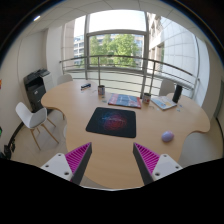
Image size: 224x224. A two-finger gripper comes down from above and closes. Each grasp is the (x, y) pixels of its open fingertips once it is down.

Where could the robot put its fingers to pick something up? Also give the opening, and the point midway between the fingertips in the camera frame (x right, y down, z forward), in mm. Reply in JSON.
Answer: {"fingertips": [[164, 131], [171, 142]], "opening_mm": 88, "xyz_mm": [340, 151, 435]}

